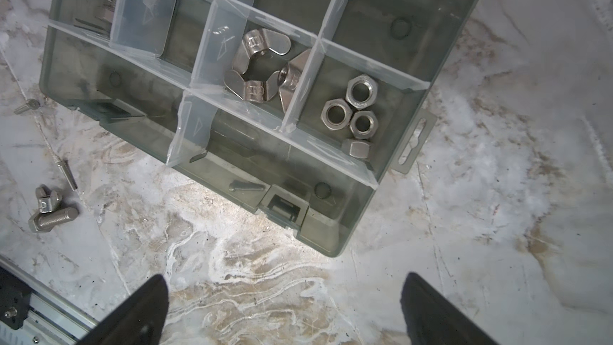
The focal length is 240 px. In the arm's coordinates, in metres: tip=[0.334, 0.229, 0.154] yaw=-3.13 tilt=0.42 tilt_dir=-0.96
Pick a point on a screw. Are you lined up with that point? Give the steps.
Screw: pixel (31, 104)
Where the gripper would land: (318, 189)
Offset right in the image ≈ -0.333 m
Offset up in the image ≈ 0.079 m
Image right, in the arm's axes = (cos(yaw), sin(yaw)) = (cos(-3.13), sin(-3.13)) = (-1.000, -0.012)
Image up, in the arm's axes = (-sin(yaw), cos(yaw)) = (0.012, -1.000)
Move = offset right × image right + offset up × image up = -0.333 × (-1.000, -0.012) + 0.079 × (0.012, -1.000) = (0.334, -0.075) m
New position = tip + move = (0.334, 0.229) + (0.334, -0.075) = (0.668, 0.154) m
Distance to move = √(0.334² + (-0.075)²) = 0.342 m
Lined up (within 0.02 m)? 0.342 ≥ 0.02, so no
